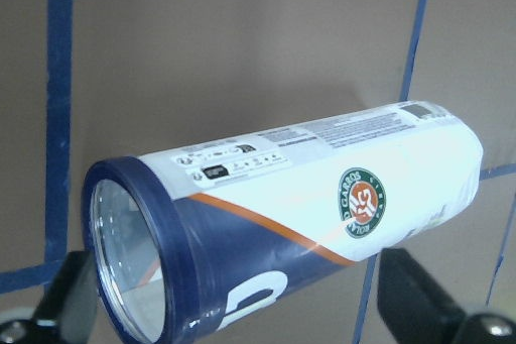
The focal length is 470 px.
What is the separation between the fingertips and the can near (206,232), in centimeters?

1.5

